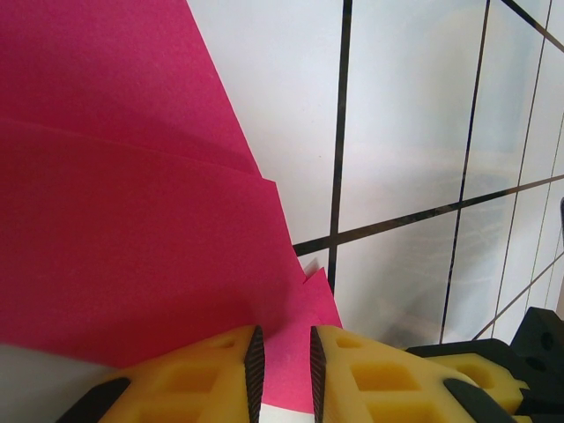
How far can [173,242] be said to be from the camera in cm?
7.1

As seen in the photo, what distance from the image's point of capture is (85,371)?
67 millimetres

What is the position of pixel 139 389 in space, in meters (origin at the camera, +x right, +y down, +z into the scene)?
(-0.025, 0.031, 0.060)

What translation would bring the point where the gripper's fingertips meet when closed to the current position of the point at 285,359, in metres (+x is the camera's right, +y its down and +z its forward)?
(0.000, 0.009, 0.009)

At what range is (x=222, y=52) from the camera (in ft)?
0.244

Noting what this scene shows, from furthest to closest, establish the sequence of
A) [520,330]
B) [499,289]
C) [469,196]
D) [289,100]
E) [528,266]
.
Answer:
[528,266] → [499,289] → [469,196] → [520,330] → [289,100]

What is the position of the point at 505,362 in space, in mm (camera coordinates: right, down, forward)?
(80, 53, 123)

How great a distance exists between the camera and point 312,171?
3.92 inches

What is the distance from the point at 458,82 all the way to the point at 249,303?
0.436ft

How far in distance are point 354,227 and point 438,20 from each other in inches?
3.40

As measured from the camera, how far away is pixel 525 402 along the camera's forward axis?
110mm

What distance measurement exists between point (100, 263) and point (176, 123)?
3.0cm

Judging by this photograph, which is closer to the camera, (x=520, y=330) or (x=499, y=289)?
(x=520, y=330)

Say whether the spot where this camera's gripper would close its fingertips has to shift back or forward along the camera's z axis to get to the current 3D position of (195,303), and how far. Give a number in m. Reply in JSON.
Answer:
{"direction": "back", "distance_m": 0.017}

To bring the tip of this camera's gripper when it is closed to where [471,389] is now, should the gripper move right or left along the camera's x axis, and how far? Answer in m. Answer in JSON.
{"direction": "right", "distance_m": 0.032}

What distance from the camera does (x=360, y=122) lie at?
11.0cm

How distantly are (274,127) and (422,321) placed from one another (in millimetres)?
134

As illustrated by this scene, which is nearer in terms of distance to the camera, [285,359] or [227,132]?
[227,132]

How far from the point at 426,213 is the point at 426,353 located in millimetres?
58

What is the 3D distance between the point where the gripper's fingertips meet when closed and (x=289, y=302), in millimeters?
10

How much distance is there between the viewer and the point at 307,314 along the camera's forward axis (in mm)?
106

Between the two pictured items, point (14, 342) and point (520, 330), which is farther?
point (520, 330)

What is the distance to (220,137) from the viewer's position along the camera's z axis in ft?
0.245

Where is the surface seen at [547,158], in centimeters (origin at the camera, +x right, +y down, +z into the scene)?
(22.1, -4.6, 28.6)

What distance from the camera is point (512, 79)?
196 mm

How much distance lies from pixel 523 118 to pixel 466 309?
0.418ft

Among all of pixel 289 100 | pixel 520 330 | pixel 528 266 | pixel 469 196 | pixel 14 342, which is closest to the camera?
pixel 14 342
